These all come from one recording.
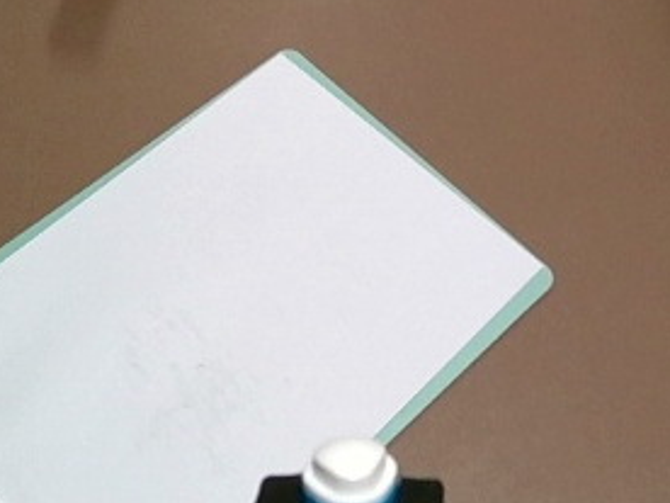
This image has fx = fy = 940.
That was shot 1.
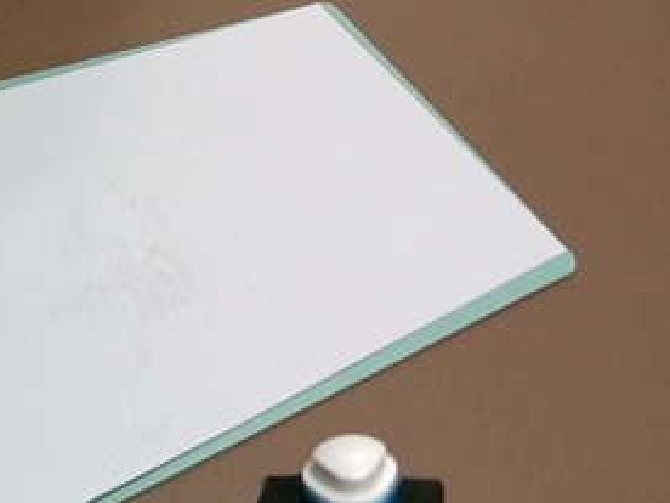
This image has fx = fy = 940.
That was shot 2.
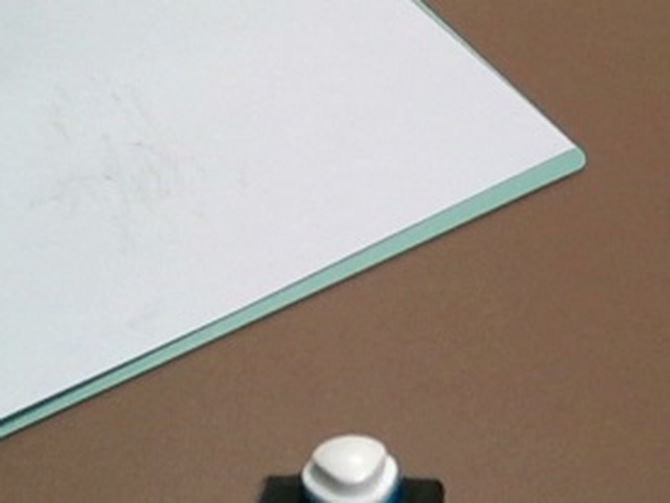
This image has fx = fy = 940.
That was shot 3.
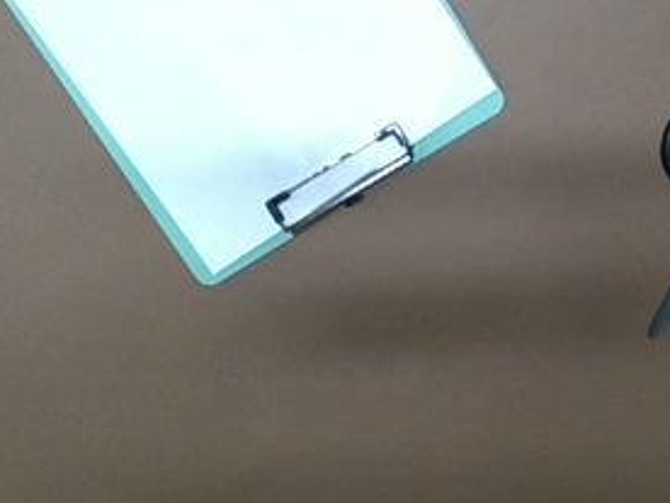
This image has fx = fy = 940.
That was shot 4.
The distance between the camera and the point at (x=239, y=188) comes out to 58.4 centimetres.
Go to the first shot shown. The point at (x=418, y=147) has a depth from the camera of 54.7 centimetres.
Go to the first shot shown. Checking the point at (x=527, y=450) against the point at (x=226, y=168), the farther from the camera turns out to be the point at (x=226, y=168).
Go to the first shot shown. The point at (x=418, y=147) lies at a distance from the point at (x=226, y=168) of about 11.1 centimetres.
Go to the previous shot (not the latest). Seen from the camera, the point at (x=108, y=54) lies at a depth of 41.2 centimetres.
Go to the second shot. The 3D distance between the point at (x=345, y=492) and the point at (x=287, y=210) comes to 29.3 centimetres.
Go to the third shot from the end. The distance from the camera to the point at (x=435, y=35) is 53.6 centimetres.
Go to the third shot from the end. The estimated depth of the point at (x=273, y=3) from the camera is 53.4 centimetres.
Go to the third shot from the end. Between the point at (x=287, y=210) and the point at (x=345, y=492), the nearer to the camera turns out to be the point at (x=345, y=492).
